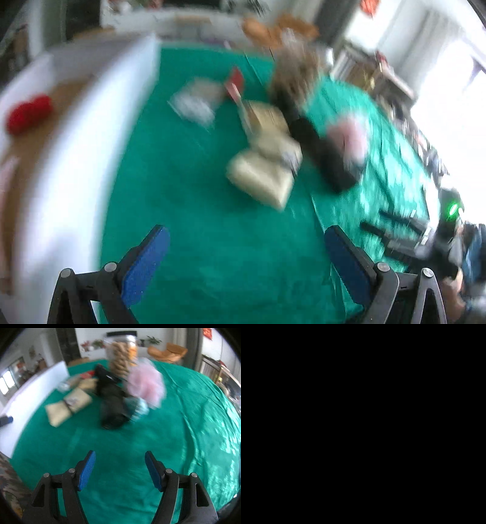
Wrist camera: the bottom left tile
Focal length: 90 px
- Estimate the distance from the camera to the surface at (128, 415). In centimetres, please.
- 13.9 cm
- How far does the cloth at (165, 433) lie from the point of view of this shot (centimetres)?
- 14.3 cm
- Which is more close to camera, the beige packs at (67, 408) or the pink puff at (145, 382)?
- The pink puff
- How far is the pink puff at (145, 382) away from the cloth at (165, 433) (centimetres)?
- 8.9 cm
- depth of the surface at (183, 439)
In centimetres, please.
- 13.3 cm
